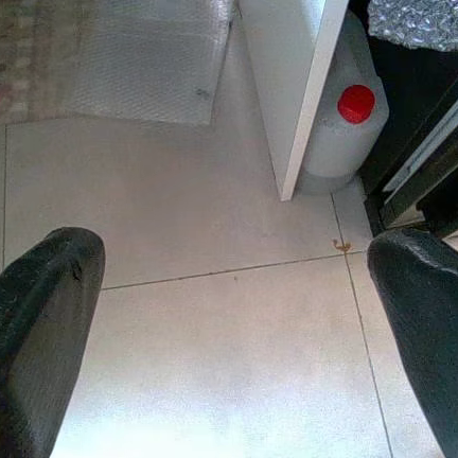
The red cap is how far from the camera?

507 mm

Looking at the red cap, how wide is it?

39 mm

